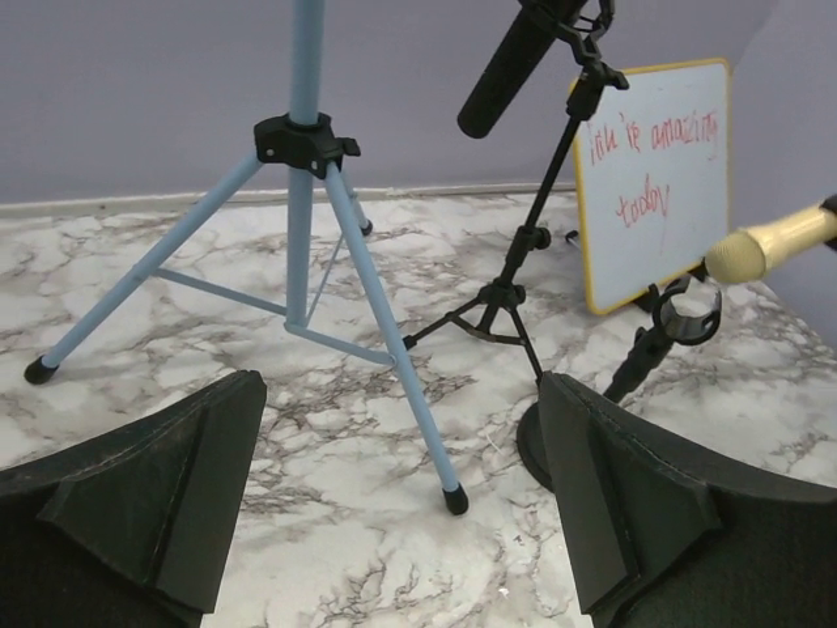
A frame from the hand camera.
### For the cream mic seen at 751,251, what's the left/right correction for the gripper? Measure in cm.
Right 29.4 cm.

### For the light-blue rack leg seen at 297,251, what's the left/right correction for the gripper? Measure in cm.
Left 9.7 cm.

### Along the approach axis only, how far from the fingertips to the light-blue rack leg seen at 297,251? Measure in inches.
Approximately 9.2 in.

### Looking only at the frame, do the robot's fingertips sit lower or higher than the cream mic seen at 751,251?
Lower.

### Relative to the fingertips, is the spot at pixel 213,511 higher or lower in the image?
Lower.

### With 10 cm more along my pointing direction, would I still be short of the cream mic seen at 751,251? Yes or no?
Yes.

